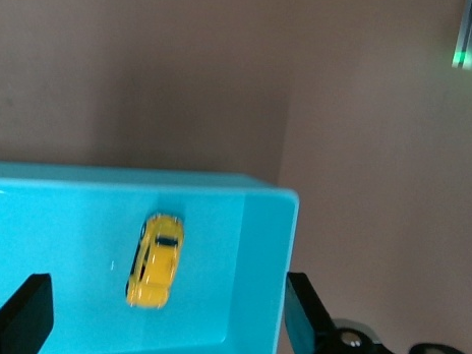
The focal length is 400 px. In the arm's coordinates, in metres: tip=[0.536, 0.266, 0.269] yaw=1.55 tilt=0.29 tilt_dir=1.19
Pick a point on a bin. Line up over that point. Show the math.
Bin: pixel (110, 180)
Going straight down, the gripper lands at: (117, 145)
Error right in the picture ≈ -0.013 m
Error up in the picture ≈ -0.012 m
Picture right, in the arm's axes = (cos(yaw), sin(yaw)) = (cos(1.55), sin(1.55)) = (0.021, 1.000)
Picture up, in the arm's axes = (-sin(yaw), cos(yaw)) = (-1.000, 0.021)
Move = error right * picture right + error up * picture up = -0.013 * (0.021, 1.000) + (-0.012) * (-1.000, 0.021) = (0.012, -0.013) m
Goal = tip + move = (0.536, 0.266) + (0.012, -0.013) = (0.548, 0.253) m
Length of the move = sqrt(0.012^2 + (-0.013)^2) = 0.018 m
Lined up to begin with (within 0.02 m)? 0.018 < 0.02, so yes
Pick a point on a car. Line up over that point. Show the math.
Car: pixel (155, 259)
Going straight down, the gripper lands at: (117, 145)
Error right in the picture ≈ 0.028 m
Error up in the picture ≈ -0.114 m
Picture right, in the arm's axes = (cos(yaw), sin(yaw)) = (cos(1.55), sin(1.55)) = (0.021, 1.000)
Picture up, in the arm's axes = (-sin(yaw), cos(yaw)) = (-1.000, 0.021)
Move = error right * picture right + error up * picture up = 0.028 * (0.021, 1.000) + (-0.114) * (-1.000, 0.021) = (0.115, 0.026) m
Goal = tip + move = (0.536, 0.266) + (0.115, 0.026) = (0.651, 0.292) m
Length of the move = sqrt(0.115^2 + 0.026^2) = 0.118 m
Lined up to begin with (within 0.02 m)? 0.118 >= 0.02, so no
